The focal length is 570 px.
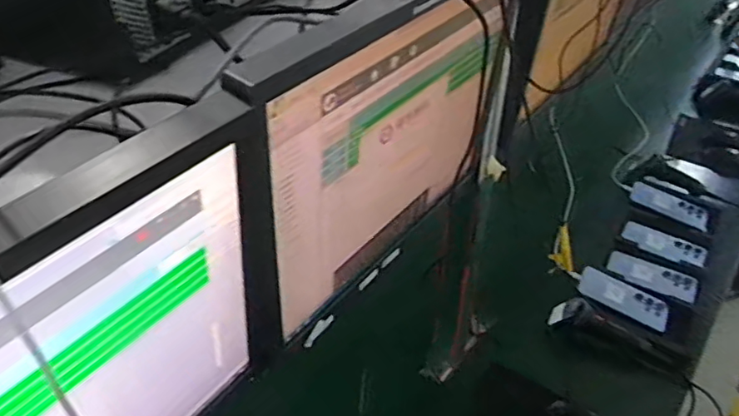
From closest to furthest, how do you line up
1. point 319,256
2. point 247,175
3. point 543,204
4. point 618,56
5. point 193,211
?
point 193,211, point 247,175, point 319,256, point 543,204, point 618,56

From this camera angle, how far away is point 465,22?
1.485 ft

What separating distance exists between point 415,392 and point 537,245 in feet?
1.12

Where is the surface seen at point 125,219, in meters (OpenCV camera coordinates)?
(-0.128, 0.006, 0.296)

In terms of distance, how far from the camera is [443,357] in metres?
0.96

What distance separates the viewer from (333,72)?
398 mm

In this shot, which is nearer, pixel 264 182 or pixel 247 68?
pixel 264 182

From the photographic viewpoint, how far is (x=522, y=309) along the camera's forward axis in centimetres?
100.4

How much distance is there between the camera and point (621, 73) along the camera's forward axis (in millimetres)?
1216

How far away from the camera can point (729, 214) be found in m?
1.13

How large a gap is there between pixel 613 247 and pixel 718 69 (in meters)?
0.67

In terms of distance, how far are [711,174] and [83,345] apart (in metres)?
1.34

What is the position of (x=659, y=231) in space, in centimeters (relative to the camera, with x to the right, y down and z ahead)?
(57.7, 4.7, 112.9)

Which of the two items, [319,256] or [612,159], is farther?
[612,159]

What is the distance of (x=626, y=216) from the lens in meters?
1.18

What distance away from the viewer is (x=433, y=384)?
0.92 m

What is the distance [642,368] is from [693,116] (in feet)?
2.46

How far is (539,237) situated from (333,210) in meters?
0.62

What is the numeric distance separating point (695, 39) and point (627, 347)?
95.8 centimetres

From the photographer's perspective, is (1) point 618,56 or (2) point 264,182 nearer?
(2) point 264,182

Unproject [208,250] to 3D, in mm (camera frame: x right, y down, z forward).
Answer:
(-105, 28, 368)

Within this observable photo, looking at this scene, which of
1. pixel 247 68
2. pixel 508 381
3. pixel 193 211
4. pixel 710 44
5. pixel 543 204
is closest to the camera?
pixel 193 211

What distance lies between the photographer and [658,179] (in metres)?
1.21
